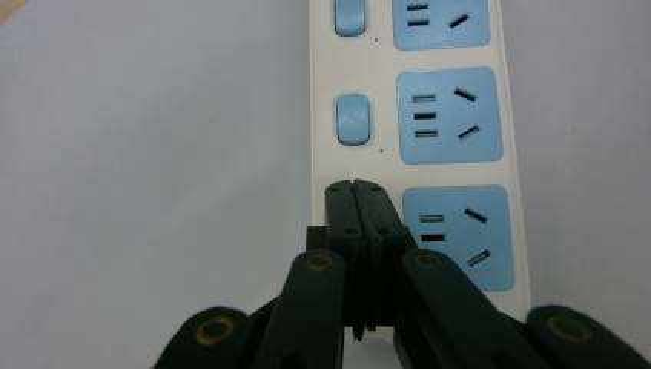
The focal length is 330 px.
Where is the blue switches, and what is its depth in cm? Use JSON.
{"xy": [353, 117], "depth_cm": 12.0}
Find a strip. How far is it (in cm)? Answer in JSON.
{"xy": [449, 116], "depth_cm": 11.8}
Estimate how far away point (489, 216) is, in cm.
11.2
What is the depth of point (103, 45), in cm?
17.4
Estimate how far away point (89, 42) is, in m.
0.176
